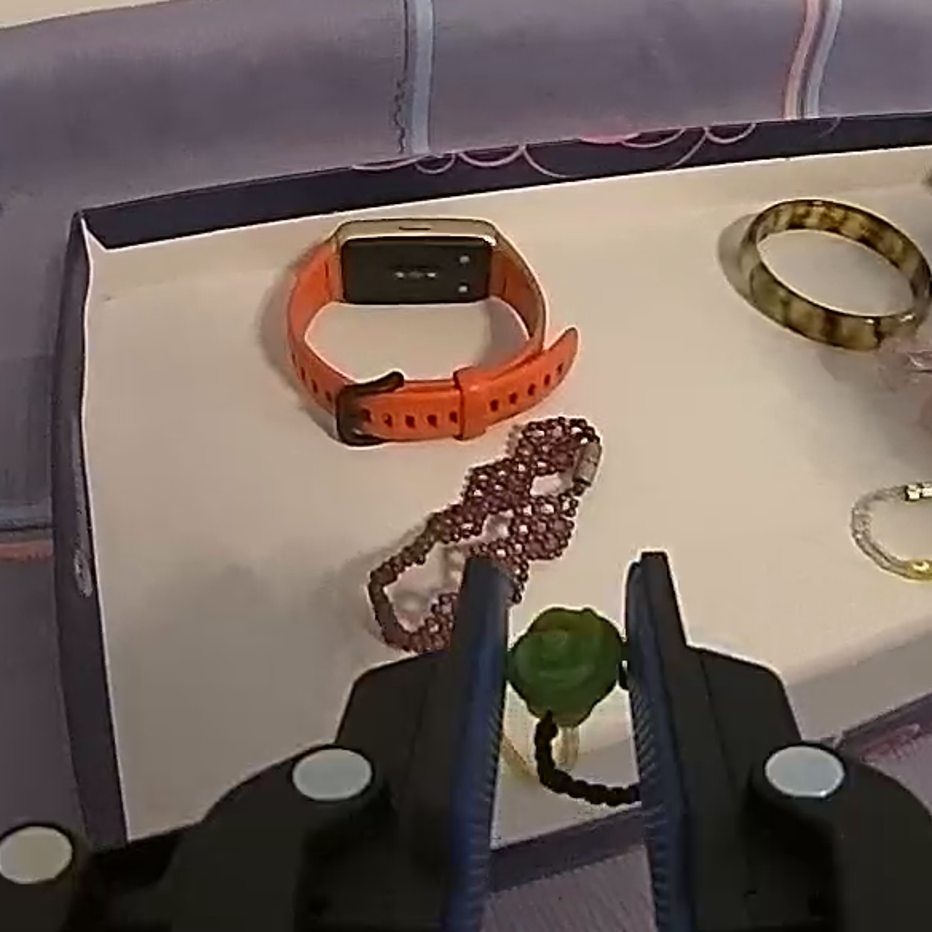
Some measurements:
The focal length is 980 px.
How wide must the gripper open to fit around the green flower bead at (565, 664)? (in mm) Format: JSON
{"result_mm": 15}
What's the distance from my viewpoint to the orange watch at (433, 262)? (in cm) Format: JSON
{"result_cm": 25.7}
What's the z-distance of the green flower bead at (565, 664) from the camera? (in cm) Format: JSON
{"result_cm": 12.0}
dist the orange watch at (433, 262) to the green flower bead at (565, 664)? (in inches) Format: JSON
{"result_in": 6.1}
